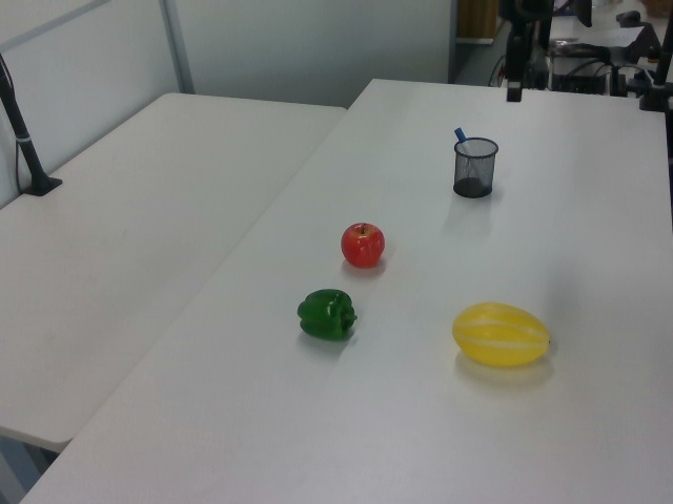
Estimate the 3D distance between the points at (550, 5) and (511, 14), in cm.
5.4
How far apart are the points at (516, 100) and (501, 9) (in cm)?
13.0
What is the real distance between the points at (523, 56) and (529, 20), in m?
0.051
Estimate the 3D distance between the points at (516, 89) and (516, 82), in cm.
1.2
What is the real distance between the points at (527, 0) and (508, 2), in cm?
2.7
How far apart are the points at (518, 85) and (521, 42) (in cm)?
7.1
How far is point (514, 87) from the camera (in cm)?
93.9
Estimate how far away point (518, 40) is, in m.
0.886
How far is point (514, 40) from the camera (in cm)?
88.8
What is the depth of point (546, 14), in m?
0.896
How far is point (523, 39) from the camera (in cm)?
88.4
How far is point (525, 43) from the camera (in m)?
0.884
